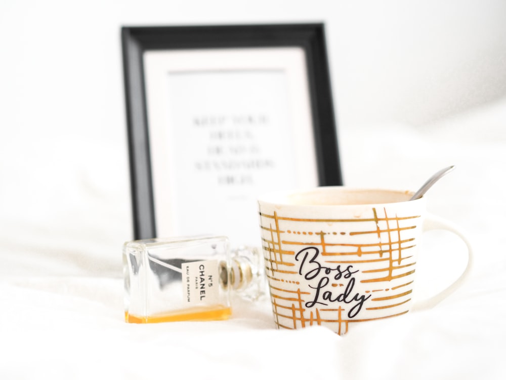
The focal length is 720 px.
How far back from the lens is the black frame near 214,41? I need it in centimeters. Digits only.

63.2

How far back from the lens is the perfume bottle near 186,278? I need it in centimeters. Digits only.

47.0

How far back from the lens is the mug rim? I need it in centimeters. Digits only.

48.5

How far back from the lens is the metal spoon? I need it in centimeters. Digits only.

43.8

